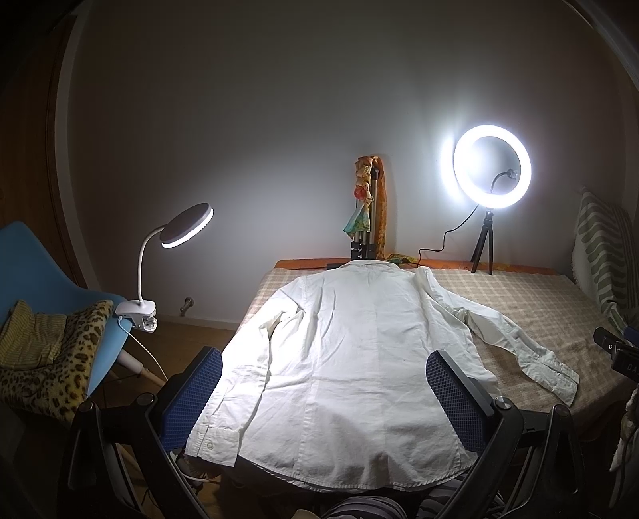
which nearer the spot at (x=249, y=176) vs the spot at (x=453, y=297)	the spot at (x=453, y=297)
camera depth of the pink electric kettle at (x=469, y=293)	no pink electric kettle in this image
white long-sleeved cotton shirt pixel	(x=352, y=359)
